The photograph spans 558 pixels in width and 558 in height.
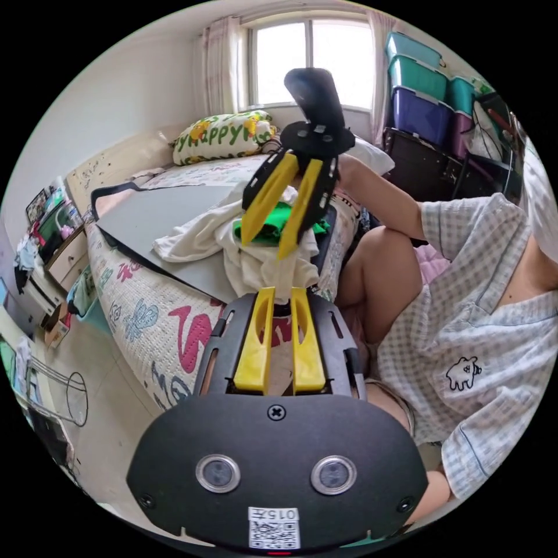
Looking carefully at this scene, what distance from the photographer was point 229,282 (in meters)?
0.27

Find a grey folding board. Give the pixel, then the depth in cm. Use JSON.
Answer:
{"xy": [157, 215], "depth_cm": 47.3}

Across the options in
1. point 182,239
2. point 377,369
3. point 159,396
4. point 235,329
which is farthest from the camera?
point 377,369

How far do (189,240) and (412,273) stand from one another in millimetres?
532

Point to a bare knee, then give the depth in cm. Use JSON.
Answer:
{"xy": [383, 261], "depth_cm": 37.4}

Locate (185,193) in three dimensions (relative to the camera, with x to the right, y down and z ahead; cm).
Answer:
(-42.7, -40.7, 59.2)

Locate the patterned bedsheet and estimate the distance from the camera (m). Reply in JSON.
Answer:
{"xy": [145, 314], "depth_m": 0.233}

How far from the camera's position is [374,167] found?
510 mm

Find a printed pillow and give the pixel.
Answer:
[224,136]

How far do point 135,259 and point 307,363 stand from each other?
0.49m

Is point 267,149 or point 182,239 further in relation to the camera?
point 267,149

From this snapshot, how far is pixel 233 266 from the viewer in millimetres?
275

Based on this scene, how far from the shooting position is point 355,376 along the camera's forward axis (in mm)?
62

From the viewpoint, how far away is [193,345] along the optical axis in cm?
19.3

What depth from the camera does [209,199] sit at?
1.660 ft

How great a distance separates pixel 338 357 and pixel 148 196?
4.032 ft

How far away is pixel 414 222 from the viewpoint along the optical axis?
289mm

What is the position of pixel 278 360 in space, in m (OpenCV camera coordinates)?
(-0.003, 0.101, 0.202)

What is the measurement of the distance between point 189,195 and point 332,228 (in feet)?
1.94

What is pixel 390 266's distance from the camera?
0.36 metres

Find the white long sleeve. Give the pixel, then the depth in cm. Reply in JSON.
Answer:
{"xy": [192, 232], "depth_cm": 30.9}

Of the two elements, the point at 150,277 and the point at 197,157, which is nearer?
the point at 150,277
